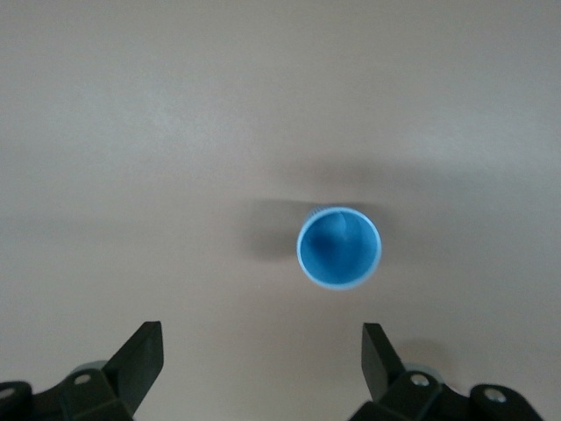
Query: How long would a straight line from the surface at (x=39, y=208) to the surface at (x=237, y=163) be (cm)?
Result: Approximately 25.6 centimetres.
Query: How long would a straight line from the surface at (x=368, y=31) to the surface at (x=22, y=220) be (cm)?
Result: Approximately 48.3 centimetres.
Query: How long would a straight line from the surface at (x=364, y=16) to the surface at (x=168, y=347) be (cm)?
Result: Approximately 48.2 centimetres.
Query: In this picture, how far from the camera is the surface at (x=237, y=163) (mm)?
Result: Approximately 416 millimetres.
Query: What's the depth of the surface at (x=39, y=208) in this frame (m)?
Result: It's roughly 0.422 metres from the lens.
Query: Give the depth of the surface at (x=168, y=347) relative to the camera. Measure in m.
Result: I'd estimate 0.455 metres.
